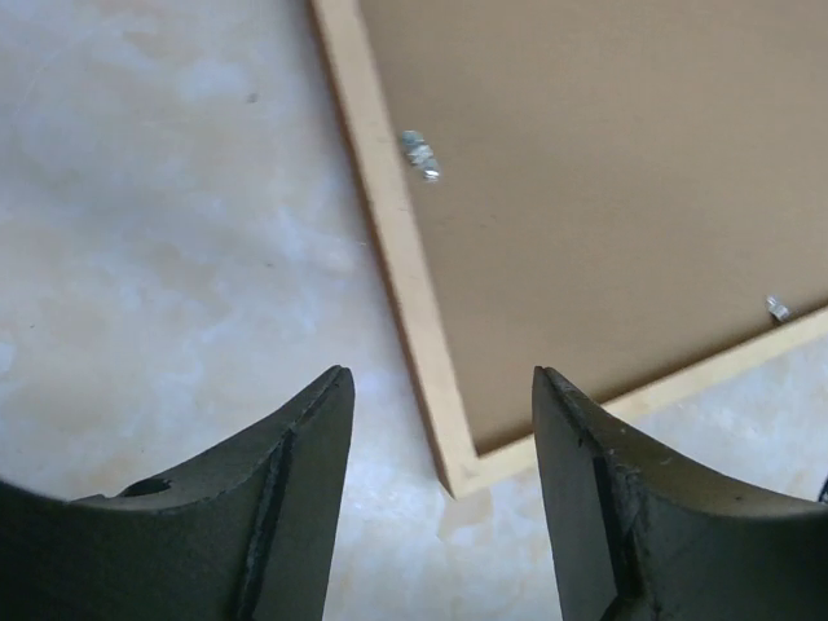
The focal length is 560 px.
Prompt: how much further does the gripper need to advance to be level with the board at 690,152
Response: 15.8cm

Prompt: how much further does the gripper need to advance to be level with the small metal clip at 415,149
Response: 12.0cm

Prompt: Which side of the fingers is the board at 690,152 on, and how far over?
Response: 12.3cm right

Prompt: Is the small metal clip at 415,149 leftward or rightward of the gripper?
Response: left

